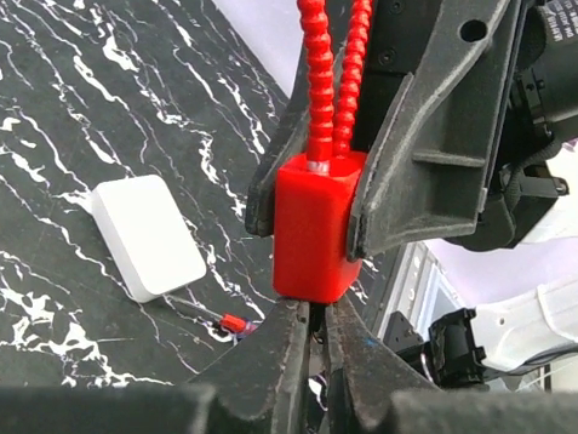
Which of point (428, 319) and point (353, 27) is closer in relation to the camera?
point (353, 27)

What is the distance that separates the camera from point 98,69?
53.0cm

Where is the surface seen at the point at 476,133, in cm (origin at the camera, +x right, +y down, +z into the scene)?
(6.3, -2.8, 17.1)

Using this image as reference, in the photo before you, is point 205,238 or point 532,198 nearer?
point 532,198

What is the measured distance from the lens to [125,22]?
0.589 meters

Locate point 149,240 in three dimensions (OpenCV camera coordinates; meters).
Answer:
(-0.117, 0.020, 0.450)

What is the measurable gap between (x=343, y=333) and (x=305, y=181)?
0.114 ft

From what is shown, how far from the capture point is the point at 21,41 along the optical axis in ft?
1.570

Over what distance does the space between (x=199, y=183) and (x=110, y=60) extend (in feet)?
0.497

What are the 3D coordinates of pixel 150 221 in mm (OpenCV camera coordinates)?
(-118, 4, 461)

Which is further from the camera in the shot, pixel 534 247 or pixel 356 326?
pixel 534 247

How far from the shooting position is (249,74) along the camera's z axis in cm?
72.6

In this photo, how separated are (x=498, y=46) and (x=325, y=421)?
0.455 meters

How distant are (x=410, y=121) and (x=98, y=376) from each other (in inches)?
13.42

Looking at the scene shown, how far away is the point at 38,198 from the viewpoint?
0.422m

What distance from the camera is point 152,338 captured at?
1.435ft

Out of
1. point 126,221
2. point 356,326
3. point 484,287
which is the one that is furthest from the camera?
point 484,287

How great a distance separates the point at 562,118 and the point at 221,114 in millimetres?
453

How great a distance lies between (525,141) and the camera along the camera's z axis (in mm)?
275

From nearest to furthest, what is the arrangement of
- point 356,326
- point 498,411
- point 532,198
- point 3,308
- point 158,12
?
point 498,411 < point 356,326 < point 532,198 < point 3,308 < point 158,12

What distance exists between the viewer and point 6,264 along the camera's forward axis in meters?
0.382

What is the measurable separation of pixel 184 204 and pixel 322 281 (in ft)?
1.399

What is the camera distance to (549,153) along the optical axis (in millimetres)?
270
